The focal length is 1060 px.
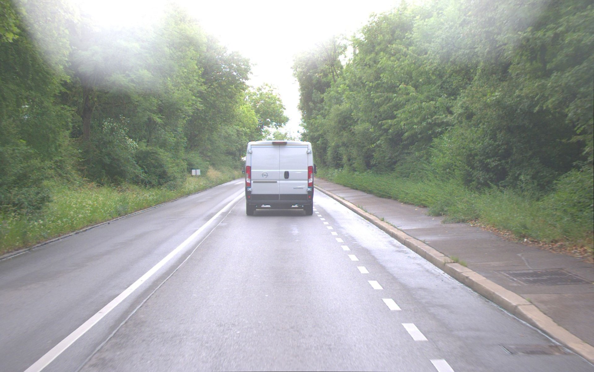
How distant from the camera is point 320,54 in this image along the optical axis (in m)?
75.0

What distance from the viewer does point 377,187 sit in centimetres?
4645

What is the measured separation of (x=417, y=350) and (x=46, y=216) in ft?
48.6

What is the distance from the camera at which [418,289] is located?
45.6 feet

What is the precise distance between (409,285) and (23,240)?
977 cm

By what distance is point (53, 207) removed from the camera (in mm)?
24944

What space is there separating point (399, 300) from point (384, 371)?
4.59 m

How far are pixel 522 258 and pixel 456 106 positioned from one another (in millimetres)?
18621

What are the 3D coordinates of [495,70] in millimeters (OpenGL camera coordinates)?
(6163, 3388, -32530)

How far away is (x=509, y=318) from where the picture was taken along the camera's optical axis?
37.0 feet

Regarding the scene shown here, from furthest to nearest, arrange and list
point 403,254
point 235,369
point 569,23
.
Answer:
point 403,254 → point 569,23 → point 235,369

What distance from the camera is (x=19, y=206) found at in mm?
23625

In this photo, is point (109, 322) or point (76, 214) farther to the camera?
point (76, 214)

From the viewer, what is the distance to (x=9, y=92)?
2532cm

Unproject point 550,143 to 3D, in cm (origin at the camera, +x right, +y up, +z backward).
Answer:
(676, 102, -2809)

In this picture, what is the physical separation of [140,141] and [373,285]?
138 feet

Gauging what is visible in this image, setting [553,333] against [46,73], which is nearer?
[553,333]

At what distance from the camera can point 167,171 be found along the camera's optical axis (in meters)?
54.5

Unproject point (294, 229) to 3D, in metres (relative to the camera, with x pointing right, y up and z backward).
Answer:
(-0.01, -1.13, -25.41)

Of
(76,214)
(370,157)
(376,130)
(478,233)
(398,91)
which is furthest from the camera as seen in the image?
(370,157)

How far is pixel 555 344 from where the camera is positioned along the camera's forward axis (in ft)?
31.5

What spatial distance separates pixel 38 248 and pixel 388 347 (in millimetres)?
14114

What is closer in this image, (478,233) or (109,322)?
(109,322)
